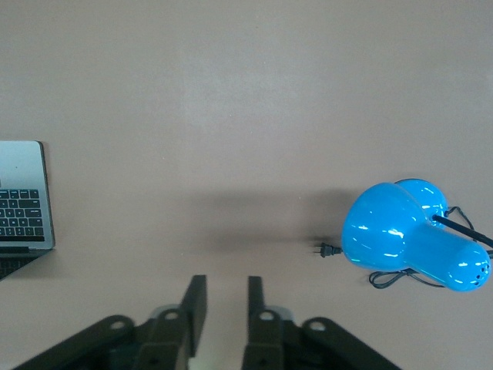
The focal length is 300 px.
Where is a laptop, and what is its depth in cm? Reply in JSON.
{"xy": [26, 227], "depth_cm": 56.9}
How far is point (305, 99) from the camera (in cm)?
53.6
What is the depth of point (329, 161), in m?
0.556
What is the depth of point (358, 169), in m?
0.558
